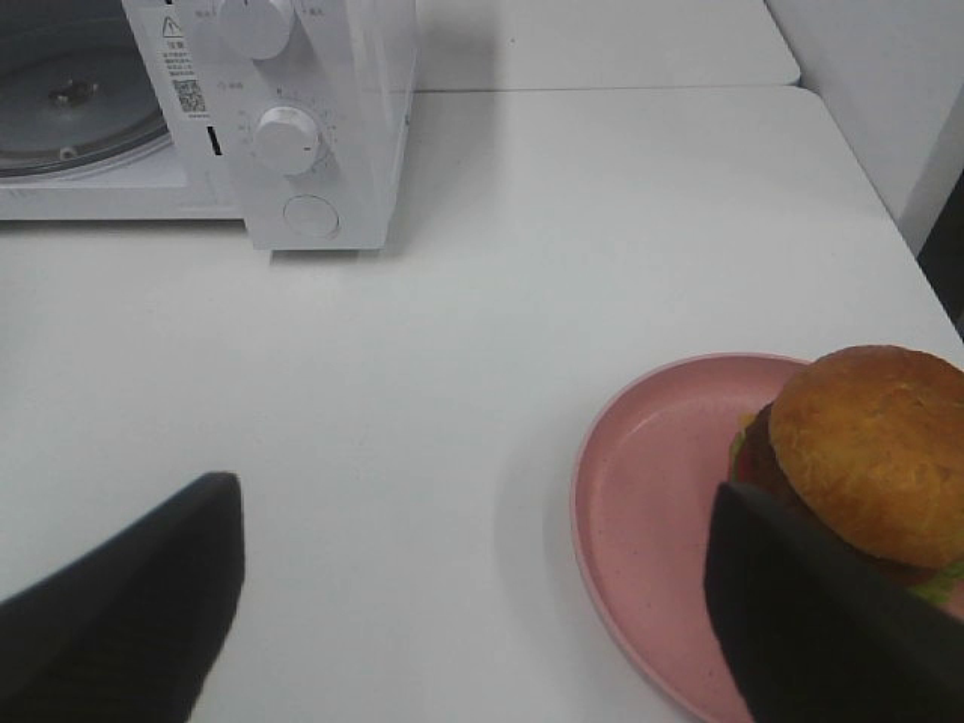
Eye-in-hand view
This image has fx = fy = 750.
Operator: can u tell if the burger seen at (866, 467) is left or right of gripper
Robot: right
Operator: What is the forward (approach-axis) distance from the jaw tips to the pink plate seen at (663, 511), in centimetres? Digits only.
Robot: 21.5
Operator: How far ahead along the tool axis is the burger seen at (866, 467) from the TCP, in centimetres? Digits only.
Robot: 14.8
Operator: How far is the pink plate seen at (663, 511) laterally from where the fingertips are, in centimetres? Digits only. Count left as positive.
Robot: -8.7
